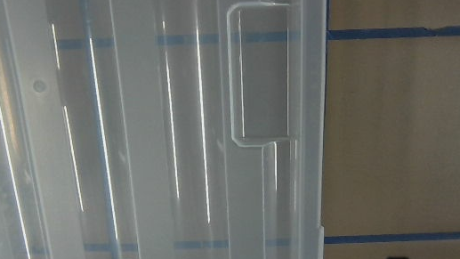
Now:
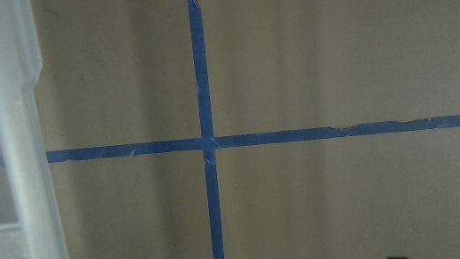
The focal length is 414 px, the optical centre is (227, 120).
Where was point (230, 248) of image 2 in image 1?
[329, 127]
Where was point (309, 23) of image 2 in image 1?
out of view
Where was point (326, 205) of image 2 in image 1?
[413, 95]
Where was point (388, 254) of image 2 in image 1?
[458, 141]
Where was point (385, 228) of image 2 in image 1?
[458, 118]
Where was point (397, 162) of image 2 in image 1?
out of view
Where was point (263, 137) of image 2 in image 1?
[369, 32]
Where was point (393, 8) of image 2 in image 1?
out of view
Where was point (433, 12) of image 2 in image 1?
out of view
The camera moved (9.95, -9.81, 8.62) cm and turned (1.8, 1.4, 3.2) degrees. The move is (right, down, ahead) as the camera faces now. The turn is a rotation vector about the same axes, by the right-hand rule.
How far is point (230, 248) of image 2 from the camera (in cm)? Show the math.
In image 1: (329, 127)
Lens distortion: small
Corrected for the turn = (329, 127) rotated by (-1.8, -1.4, -3.2) degrees = (319, 135)
Shift in y = 135 - 248 = -113 px
Pixels from centre = 135 - 120 = 15 px
Depth = (focal length * move down - pixels from centre * move ahead) / shift = (414 * (-9.81) - 15 * 8.62) / (-113) = (-4061.34 - 129.3) / (-113) = -4190.64 / (-113) = 37.1 cm
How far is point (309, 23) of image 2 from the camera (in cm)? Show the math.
In image 1: out of view, so can't triangulate
Depth ≈ 32.0 cm
